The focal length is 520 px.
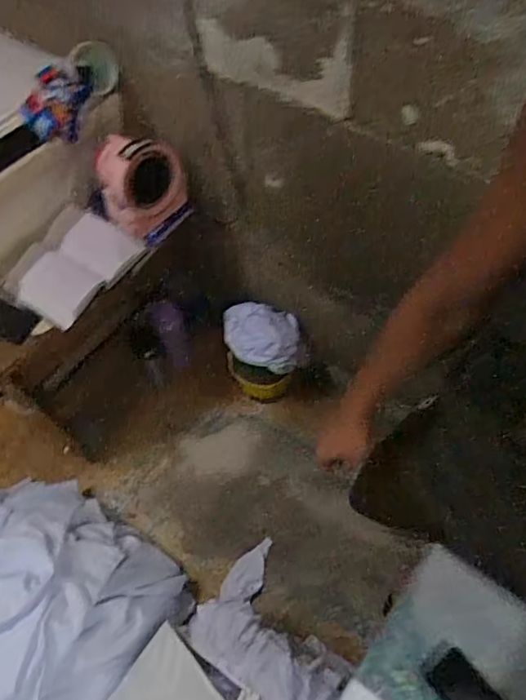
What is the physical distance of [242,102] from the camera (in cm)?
94.4

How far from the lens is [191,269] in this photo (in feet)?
4.440

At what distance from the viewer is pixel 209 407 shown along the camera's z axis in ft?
4.930

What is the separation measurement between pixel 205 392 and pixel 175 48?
0.874 metres

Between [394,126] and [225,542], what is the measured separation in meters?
1.069

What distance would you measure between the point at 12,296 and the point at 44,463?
23.12 inches

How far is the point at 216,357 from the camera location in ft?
4.919

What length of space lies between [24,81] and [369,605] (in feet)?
5.123

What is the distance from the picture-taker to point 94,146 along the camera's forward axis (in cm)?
111.4

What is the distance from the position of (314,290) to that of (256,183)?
1.088ft

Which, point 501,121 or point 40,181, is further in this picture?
point 40,181

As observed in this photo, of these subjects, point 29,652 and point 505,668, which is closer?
point 505,668

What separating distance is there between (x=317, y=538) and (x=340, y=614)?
0.187 m

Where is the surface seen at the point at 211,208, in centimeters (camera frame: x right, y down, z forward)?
(-12.3, -33.6, 122.6)

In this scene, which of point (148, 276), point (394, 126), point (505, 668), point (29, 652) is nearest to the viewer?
point (505, 668)

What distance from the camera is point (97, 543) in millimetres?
1169

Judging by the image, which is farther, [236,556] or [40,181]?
[236,556]

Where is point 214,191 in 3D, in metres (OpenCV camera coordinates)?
(-0.112, -0.365, 1.191)

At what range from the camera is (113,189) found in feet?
3.624

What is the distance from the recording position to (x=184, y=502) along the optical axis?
4.638ft

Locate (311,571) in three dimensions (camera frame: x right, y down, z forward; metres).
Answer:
(0.121, 0.554, 1.294)

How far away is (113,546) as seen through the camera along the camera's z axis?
118.1cm

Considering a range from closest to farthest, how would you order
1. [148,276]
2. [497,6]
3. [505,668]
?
[505,668]
[497,6]
[148,276]
